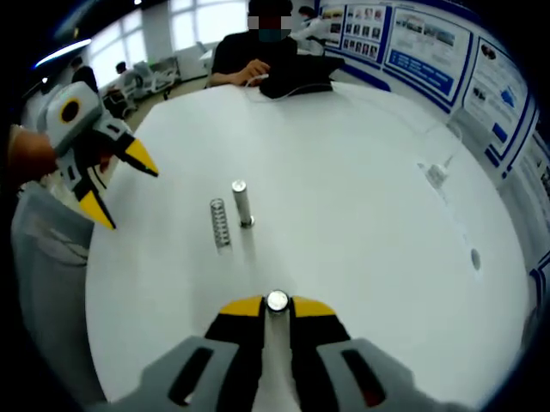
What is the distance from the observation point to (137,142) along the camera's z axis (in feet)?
0.43

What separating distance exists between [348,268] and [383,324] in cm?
7.2

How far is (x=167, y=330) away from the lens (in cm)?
12.0

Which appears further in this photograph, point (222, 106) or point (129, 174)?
point (222, 106)

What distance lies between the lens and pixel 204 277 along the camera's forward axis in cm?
15.4

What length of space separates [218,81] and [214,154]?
496mm

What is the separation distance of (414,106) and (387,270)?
33.25 inches

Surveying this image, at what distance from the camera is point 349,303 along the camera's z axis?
5.66 inches

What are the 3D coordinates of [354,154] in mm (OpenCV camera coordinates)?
(124, -95, 263)

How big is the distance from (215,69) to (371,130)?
2.341ft

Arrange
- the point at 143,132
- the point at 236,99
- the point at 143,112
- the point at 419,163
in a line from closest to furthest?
the point at 419,163 → the point at 143,132 → the point at 236,99 → the point at 143,112

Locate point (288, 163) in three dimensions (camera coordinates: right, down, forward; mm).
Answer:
(14, -68, 242)

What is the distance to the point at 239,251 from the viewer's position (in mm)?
170

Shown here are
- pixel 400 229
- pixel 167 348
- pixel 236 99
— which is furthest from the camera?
pixel 236 99

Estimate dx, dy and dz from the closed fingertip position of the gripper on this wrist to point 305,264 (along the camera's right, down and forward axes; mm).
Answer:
(22, -13, 40)

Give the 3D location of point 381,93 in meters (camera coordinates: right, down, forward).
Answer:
(0.426, -0.496, 0.536)

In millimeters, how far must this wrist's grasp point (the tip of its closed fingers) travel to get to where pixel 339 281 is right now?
62

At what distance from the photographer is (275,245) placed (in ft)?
0.57

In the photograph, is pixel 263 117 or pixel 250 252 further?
pixel 263 117

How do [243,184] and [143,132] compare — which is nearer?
[243,184]

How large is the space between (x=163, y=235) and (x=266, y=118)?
27.6 cm

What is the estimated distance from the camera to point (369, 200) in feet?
0.69

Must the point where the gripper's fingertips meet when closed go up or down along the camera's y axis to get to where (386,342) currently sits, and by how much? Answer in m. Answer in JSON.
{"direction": "down", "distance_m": 0.064}

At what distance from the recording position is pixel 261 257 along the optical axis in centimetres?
16.8

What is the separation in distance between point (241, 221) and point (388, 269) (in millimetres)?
165

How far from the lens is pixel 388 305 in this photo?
0.14 metres

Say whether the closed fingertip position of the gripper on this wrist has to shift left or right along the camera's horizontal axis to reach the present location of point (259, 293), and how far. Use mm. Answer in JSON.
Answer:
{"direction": "left", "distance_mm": 21}
